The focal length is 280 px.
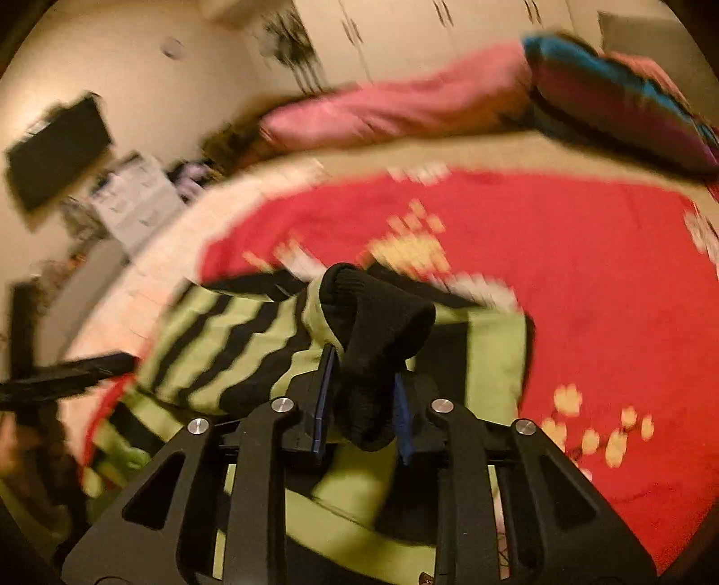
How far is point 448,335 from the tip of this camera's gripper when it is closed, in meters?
0.10

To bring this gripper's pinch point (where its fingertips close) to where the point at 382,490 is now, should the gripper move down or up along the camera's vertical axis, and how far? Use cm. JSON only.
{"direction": "down", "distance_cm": 8.6}

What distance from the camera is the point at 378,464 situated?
14.9cm

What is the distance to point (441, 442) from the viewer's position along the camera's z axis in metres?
0.07

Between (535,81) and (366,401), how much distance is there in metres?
0.69

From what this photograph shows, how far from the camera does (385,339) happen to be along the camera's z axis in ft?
0.35

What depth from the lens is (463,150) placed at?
51.3cm

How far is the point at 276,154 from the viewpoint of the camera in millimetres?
938

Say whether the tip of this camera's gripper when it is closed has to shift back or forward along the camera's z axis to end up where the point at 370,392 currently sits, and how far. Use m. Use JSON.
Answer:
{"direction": "back", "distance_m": 0.025}

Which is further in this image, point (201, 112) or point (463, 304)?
point (201, 112)

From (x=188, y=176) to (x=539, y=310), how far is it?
2044 mm

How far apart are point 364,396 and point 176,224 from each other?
3.192 ft

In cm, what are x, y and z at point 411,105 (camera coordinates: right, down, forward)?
(13.2, -45.9, 58.5)

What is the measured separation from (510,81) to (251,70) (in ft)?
10.94

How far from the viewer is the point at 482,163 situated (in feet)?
1.47

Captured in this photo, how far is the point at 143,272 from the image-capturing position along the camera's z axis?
0.59 metres

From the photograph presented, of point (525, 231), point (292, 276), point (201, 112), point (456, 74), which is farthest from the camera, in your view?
point (201, 112)

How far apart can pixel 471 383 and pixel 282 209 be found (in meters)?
0.42

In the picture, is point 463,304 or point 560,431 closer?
point 560,431

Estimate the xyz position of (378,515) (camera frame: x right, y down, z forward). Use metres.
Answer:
(0.011, 0.131, 0.118)

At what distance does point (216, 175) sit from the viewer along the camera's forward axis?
5.636 ft

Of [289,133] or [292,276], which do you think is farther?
[289,133]

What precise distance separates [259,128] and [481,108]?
0.80 m

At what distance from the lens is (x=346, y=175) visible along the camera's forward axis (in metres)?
0.58

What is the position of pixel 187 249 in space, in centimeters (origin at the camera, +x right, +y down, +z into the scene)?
(-41.1, -8.8, 56.6)

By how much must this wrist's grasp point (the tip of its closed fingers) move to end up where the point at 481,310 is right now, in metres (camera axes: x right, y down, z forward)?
(0.099, -0.017, 0.080)

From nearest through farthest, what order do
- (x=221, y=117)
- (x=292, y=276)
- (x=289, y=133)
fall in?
(x=292, y=276) < (x=289, y=133) < (x=221, y=117)
